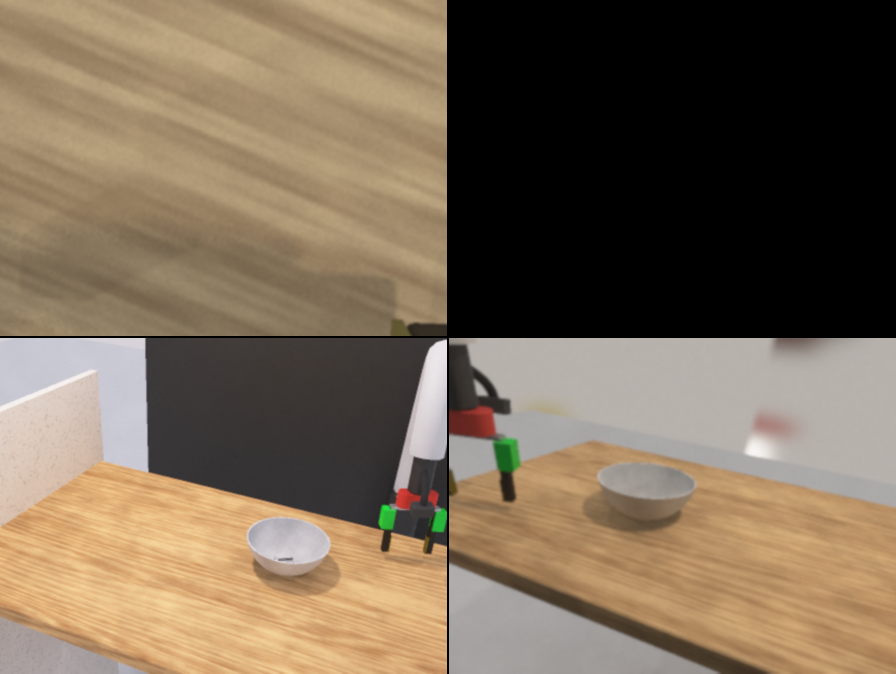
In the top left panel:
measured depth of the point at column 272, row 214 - 139 millimetres.
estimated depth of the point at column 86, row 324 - 145 millimetres.
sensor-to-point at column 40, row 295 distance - 145 millimetres.
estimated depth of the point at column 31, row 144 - 140 millimetres.
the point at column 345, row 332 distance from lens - 142 millimetres.
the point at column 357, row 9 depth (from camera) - 132 millimetres.
